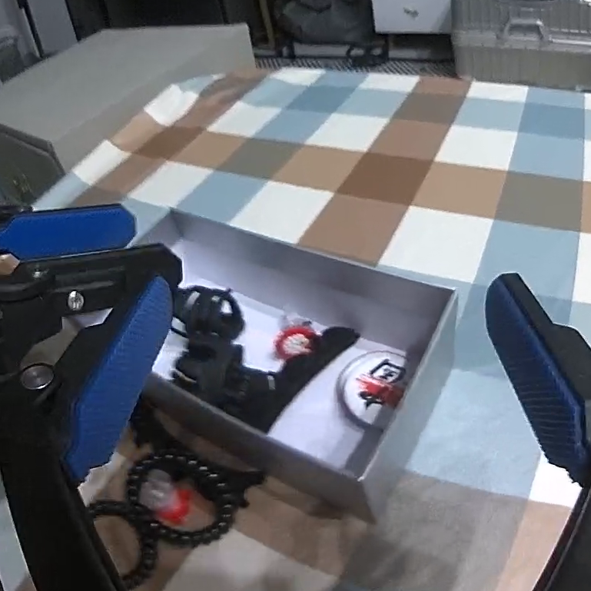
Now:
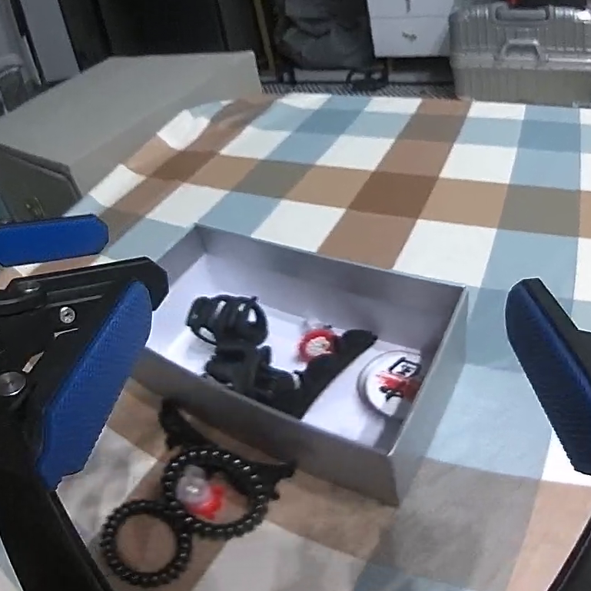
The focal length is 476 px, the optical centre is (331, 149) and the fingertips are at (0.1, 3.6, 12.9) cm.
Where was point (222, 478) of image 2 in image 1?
[189, 483]
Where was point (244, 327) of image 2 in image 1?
[218, 320]
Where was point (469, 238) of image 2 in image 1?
[463, 229]
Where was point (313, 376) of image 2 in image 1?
[289, 376]
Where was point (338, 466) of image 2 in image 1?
[310, 477]
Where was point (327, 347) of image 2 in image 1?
[306, 345]
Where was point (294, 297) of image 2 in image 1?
[273, 289]
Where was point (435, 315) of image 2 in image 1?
[423, 316]
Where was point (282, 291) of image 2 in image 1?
[261, 283]
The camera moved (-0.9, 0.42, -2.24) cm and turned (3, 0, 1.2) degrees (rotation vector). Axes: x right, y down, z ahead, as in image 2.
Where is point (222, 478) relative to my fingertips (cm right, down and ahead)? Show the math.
In image 1: (189, 483)
Lens distortion: too large to triangulate
Depth: about 19.7 cm
Right of the camera: about -5.6 cm
Down from the camera: about 16.9 cm
Offset = (right, down, depth) - fingertips = (-5.6, 16.9, 19.7) - (0.1, 3.6, 12.9) = (-5.7, 13.3, 6.8) cm
Is that point where the fingertips would close? no
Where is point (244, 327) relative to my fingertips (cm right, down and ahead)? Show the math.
In image 1: (218, 320)
Lens distortion: too large to triangulate
Depth: about 24.6 cm
Right of the camera: about -4.8 cm
Down from the camera: about 9.7 cm
Offset = (right, down, depth) - fingertips = (-4.8, 9.7, 24.6) - (0.1, 3.6, 12.9) = (-4.9, 6.1, 11.7) cm
Is that point where the fingertips would close? no
